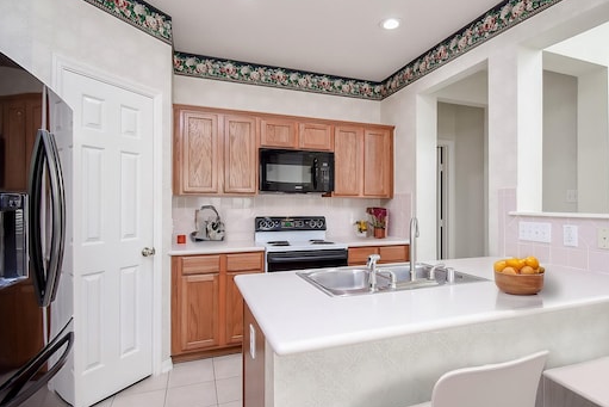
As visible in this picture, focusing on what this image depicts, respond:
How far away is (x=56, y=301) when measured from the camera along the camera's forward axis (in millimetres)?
1514

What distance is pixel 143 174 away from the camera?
2.50 meters

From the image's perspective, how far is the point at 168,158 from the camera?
268 cm

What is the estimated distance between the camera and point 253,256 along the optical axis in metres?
2.95

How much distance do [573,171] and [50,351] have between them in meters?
3.84

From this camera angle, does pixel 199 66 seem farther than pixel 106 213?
Yes

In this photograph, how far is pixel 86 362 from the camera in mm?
2154

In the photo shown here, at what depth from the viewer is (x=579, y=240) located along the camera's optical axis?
1.81 meters

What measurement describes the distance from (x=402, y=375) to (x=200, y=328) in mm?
1970

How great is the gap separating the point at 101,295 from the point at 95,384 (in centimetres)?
53

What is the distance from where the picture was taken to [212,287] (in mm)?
2834

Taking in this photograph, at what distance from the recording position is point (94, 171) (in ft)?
7.27

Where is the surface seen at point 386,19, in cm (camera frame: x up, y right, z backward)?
(137, 62, -259)

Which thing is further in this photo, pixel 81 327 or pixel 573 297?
pixel 81 327

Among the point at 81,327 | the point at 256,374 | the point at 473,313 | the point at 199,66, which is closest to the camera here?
the point at 473,313

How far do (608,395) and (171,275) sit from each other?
261 cm

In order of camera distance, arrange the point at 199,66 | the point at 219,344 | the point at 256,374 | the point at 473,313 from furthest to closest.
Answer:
the point at 199,66 → the point at 219,344 → the point at 256,374 → the point at 473,313

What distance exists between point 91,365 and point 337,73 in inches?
128

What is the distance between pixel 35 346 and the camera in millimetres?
1351

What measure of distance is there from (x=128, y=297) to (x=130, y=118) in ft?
3.92

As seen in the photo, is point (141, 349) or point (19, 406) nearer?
point (19, 406)

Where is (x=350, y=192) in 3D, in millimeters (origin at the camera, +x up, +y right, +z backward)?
(111, 492, -3631)

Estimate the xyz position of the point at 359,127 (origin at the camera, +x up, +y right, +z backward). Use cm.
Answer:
(80, 58, -365)
